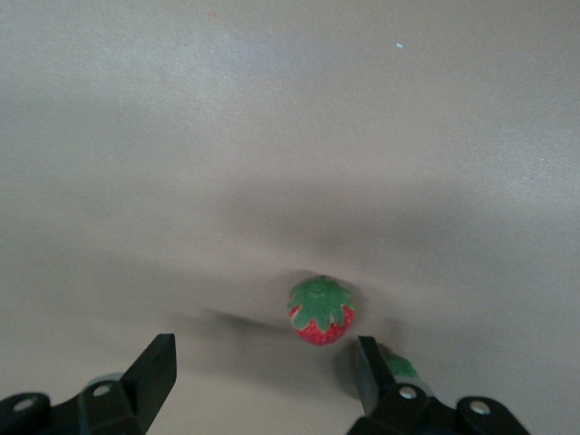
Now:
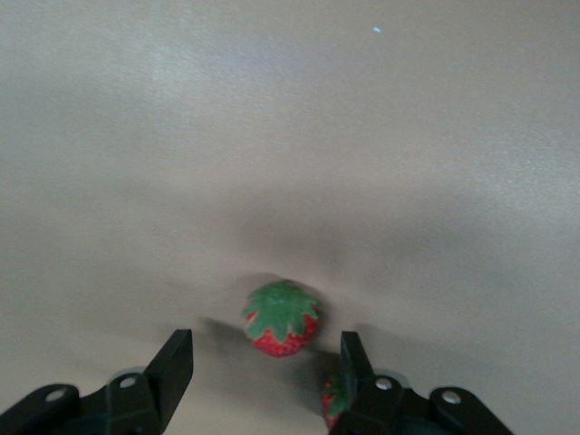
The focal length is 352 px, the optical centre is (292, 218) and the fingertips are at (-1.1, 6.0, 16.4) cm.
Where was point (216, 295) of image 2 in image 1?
[259, 292]
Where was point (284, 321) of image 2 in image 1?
[327, 312]
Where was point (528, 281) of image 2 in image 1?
[545, 268]
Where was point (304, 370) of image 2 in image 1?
[342, 355]
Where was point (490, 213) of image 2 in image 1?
[508, 208]
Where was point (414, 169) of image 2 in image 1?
[428, 166]
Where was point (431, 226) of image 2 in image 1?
[453, 221]
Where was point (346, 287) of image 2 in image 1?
[377, 280]
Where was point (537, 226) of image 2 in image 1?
[552, 217]
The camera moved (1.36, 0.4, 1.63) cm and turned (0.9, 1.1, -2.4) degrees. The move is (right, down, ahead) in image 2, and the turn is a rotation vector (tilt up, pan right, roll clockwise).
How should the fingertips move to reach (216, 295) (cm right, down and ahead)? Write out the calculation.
Match in image 1: (259, 292)
Lens distortion: small
Corrected for the turn = (259, 292) rotated by (-0.9, -1.1, 2.4) degrees = (249, 296)
Disparity in x = 249 − 216 = 33 px
Pixels from centre = 249 − 292 = -43 px
Depth = (focal length × move right − pixels from centre × move ahead) ÷ disparity = (352 × 1.36 − (-43) × 1.63) ÷ 33 = (478.72 − (-70.09)) ÷ 33 = 548.81 ÷ 33 = 16.6 cm
Right of the camera = (x − centre x) × depth ÷ focal length = (216 − 292) × 16.6 ÷ 352 = -3.6 cm
Down from the camera = (y − centre y) × depth ÷ focal length = (295 − 218) × 16.6 ÷ 352 = 3.6 cm
From the fingertips = (right, down, depth) − fingertips = (-3.6, 3.6, 16.6) − (-1.1, 6.0, 16.4) = (-2.5, -2.4, 0.2) cm
If I closed now, would that point be between the fingertips? no
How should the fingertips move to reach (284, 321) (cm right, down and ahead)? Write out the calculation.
Match in image 1: (327, 312)
Lens distortion: small
Corrected for the turn = (327, 312) rotated by (-0.9, -1.1, 2.4) degrees = (316, 319)
Disparity in x = 316 − 284 = 32 px
Pixels from centre = 316 − 292 = 24 px
Depth = (focal length × move right − pixels from centre × move ahead) ÷ disparity = (352 × 1.36 − 24 × 1.63) ÷ 32 = (478.72 − 39.12) ÷ 32 = 439.6 ÷ 32 = 13.7 cm
Right of the camera = (x − centre x) × depth ÷ focal length = (284 − 292) × 13.7 ÷ 352 = -0.3 cm
Down from the camera = (y − centre y) × depth ÷ focal length = (321 − 218) × 13.7 ÷ 352 = 4.0 cm
From the fingertips = (right, down, depth) − fingertips = (-0.3, 4.0, 13.7) − (-1.1, 6.0, 16.4) = (0.8, -2.0, -2.7) cm
If I closed now, would that point be between the fingertips? no
